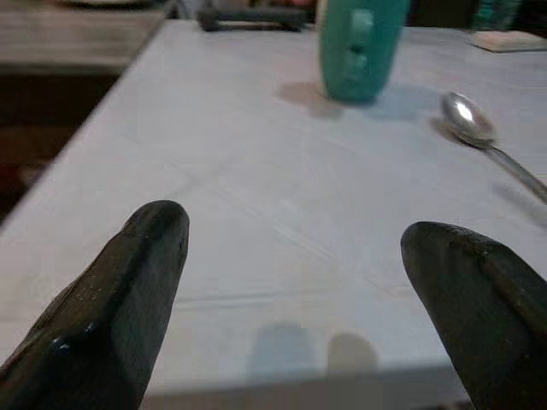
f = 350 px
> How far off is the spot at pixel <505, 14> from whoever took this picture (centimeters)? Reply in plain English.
The z-distance from the camera to the spot at pixel <505, 14> is 73.1 centimeters.
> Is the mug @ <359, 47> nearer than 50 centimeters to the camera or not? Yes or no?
yes
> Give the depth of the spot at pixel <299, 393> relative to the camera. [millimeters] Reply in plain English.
From where the picture was taken, the spot at pixel <299, 393> is about 132 millimeters away.
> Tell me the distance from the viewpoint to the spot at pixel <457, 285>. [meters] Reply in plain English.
From the lens, the spot at pixel <457, 285> is about 0.078 meters away.
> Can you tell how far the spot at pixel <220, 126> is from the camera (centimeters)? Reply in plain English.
The spot at pixel <220, 126> lies at roughly 28.7 centimeters from the camera.
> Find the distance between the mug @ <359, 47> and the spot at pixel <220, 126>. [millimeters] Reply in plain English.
As the crow flies, the mug @ <359, 47> to the spot at pixel <220, 126> is 132 millimeters.
